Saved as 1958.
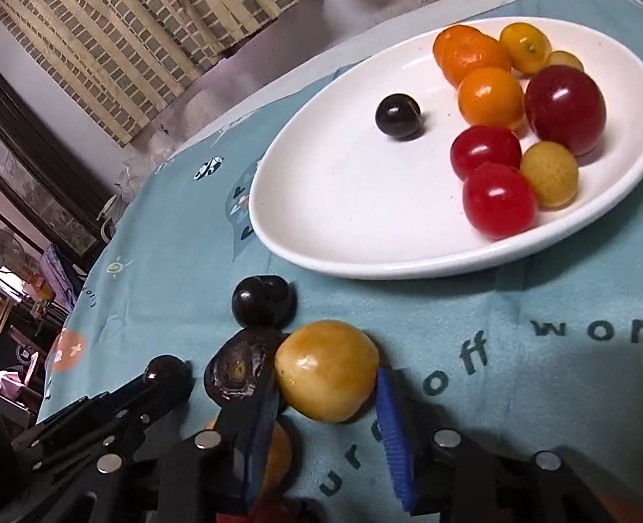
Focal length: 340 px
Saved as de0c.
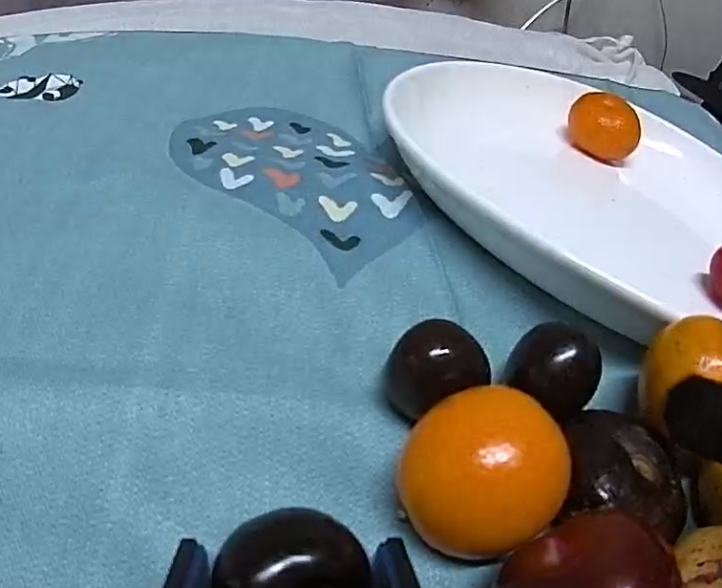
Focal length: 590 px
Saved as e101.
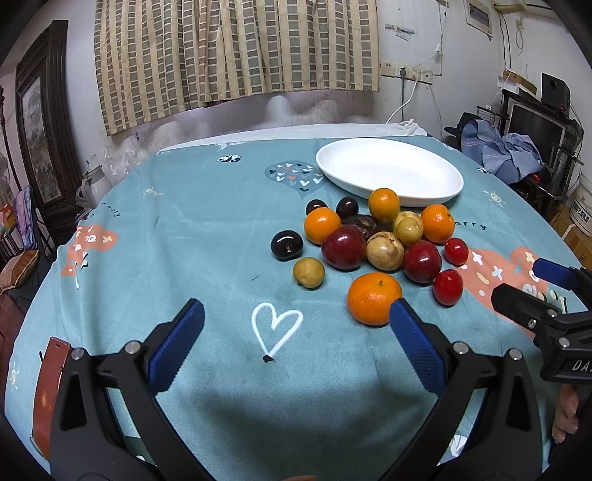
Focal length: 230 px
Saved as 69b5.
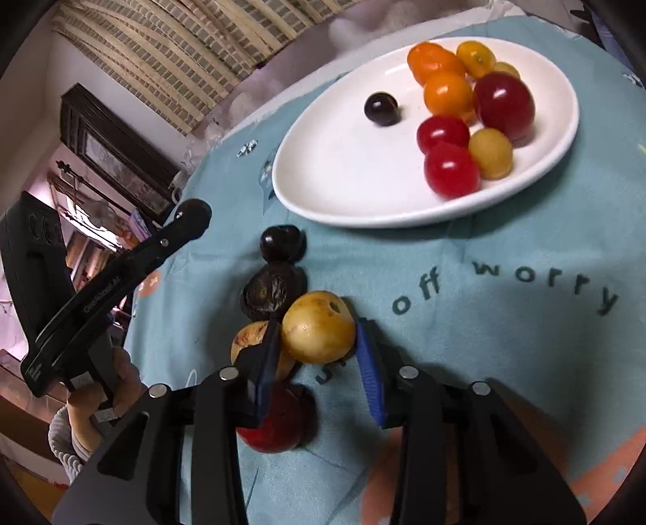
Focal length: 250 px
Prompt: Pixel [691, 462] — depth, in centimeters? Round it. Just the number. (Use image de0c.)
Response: 15

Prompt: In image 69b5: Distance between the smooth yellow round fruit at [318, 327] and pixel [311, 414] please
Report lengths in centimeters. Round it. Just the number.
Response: 5

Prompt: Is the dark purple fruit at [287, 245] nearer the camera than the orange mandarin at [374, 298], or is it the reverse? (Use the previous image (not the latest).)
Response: orange mandarin

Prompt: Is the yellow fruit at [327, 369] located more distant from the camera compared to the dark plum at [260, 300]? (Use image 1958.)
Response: no

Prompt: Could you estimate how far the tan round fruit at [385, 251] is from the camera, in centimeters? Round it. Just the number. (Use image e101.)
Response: 19

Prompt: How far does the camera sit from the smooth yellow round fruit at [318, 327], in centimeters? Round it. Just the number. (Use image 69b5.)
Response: 11

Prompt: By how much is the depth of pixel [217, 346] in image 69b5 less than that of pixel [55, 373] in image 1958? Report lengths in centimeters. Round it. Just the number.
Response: 13

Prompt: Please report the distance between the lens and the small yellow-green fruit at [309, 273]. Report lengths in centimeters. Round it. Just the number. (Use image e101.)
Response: 19

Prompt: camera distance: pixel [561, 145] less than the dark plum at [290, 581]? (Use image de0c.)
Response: no

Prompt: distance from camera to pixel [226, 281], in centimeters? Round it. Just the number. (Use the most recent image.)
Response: 23

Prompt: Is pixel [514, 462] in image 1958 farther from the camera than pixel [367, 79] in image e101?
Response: no

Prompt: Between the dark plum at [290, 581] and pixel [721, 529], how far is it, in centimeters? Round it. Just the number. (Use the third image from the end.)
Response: 10

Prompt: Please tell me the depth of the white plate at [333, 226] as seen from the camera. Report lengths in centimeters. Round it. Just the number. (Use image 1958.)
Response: 19

